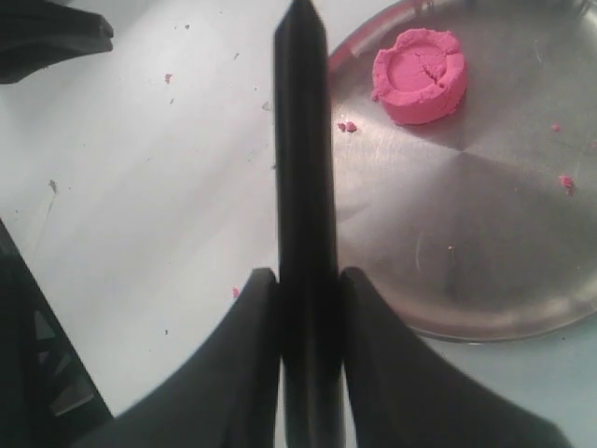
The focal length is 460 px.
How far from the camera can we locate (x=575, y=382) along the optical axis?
28.0 cm

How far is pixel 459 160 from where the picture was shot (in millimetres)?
336

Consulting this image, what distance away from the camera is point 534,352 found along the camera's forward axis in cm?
29.0

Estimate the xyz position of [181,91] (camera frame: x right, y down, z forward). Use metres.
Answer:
(-0.120, -0.116, 0.480)

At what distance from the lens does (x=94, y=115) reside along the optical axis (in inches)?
20.12

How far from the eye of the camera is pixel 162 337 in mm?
388

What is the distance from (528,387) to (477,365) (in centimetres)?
3.1

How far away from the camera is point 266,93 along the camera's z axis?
1.442 feet

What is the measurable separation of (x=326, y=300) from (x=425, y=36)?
0.903ft

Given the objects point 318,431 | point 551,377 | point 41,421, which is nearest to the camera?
point 318,431

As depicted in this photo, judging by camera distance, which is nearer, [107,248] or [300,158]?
[300,158]

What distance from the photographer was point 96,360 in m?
0.403

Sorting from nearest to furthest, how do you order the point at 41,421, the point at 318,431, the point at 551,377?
the point at 318,431 → the point at 551,377 → the point at 41,421

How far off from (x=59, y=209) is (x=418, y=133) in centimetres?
36.7

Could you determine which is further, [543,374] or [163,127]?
[163,127]

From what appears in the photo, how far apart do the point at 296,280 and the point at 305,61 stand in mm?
56

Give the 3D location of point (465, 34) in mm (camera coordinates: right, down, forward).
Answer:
(131, -132, 363)

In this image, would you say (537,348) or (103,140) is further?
(103,140)

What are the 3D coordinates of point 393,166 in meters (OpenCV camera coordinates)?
(0.074, -0.028, 0.353)

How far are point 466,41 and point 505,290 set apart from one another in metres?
0.193

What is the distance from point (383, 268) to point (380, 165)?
0.081 meters

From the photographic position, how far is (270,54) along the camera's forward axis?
45.5cm

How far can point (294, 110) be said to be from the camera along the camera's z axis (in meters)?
0.116
